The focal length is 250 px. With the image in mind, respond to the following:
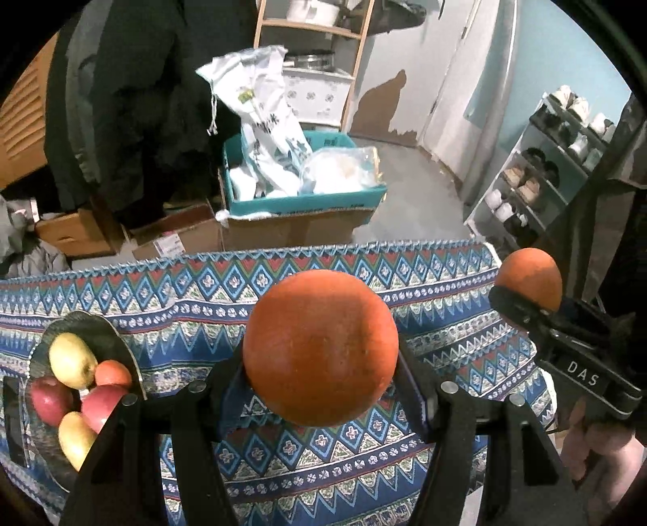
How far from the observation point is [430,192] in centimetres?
133.9

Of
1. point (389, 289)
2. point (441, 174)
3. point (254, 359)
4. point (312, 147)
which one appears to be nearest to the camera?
point (254, 359)

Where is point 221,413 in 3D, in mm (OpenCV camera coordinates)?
(-31, 43, 63)

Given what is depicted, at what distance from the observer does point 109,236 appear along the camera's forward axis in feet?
2.007

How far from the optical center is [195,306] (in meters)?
0.266

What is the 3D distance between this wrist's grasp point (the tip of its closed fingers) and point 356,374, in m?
0.053

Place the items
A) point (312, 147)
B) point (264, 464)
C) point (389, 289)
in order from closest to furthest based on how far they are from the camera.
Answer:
point (264, 464) < point (389, 289) < point (312, 147)

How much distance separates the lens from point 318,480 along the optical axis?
0.659 ft

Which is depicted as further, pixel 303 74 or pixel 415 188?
pixel 415 188

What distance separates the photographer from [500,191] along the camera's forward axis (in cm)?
94.9

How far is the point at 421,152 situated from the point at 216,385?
2063 mm

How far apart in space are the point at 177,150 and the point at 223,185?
0.157 meters

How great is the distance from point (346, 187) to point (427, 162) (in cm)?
141.8

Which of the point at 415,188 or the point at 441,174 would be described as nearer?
the point at 415,188

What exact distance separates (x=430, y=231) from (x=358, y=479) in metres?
1.118

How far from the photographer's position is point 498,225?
3.345 feet

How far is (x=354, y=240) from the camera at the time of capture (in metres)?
0.963

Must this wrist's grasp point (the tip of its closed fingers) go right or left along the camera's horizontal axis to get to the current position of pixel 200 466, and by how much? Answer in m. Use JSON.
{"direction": "left", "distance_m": 0.029}

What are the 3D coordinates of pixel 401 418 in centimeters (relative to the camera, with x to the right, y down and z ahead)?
(10.1, 18.6, 26.6)

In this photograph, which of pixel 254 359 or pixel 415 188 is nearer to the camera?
pixel 254 359

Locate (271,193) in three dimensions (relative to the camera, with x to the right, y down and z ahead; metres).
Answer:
(-0.112, -0.176, 0.522)

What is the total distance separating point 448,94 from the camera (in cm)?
126.3

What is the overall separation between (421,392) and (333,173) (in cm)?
53.2

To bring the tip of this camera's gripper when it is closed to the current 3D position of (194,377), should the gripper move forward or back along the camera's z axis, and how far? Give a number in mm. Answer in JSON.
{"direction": "forward", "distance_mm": 93}

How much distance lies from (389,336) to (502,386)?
0.391m

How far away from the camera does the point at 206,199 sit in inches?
27.23

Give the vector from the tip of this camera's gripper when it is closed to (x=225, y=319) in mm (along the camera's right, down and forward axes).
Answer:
(-117, 22, 150)
